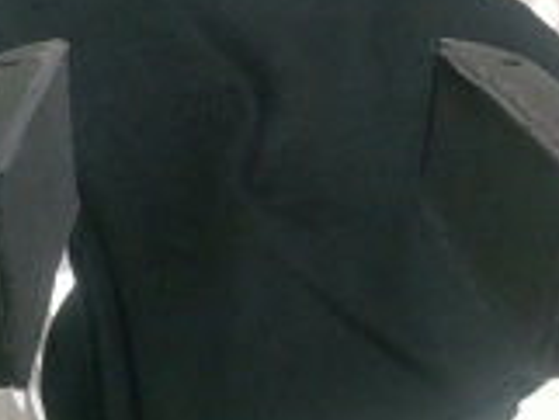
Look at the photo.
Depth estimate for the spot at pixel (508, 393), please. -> About 17.6 cm.
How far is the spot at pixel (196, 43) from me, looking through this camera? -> About 19.3 cm.
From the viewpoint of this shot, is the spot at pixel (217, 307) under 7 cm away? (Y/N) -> N.
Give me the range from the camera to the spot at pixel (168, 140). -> About 18.1 cm.
